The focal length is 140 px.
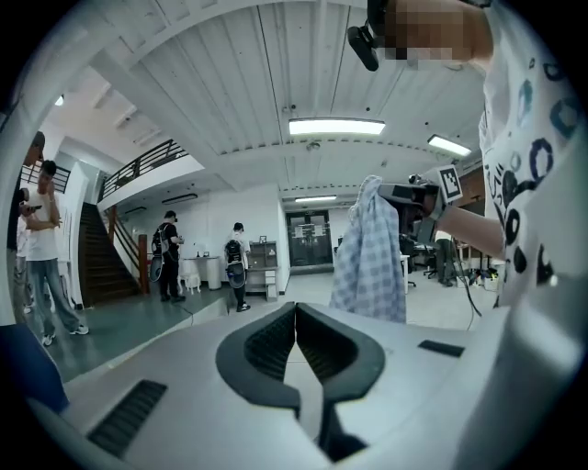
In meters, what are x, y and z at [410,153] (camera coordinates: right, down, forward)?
(2.410, -1.661, 2.094)

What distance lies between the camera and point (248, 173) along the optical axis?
117.67 inches

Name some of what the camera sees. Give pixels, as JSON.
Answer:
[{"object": "hanging cloth", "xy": [367, 252]}]

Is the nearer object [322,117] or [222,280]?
[322,117]

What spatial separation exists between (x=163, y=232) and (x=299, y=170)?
302.2 centimetres

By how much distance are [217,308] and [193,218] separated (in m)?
2.641

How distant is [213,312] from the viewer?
1.920 m

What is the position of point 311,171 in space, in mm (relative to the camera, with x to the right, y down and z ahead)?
(460, -1526, 3146)

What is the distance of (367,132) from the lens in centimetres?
141.0

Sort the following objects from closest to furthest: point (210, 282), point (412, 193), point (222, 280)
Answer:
1. point (412, 193)
2. point (210, 282)
3. point (222, 280)

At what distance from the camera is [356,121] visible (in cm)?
125.0

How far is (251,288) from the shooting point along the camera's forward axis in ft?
10.228

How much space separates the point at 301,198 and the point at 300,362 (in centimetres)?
354.7

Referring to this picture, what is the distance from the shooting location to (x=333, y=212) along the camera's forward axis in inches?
191.38

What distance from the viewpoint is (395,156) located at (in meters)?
2.163

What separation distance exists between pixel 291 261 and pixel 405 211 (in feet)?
15.088

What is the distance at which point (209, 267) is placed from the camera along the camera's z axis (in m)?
2.813

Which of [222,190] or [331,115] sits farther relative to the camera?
[222,190]
